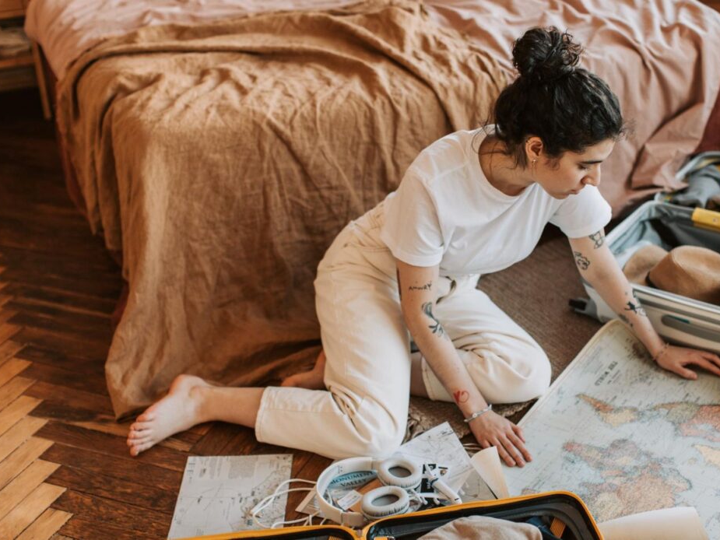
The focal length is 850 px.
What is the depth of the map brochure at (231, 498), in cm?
151.7
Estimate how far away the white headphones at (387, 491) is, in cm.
141.5
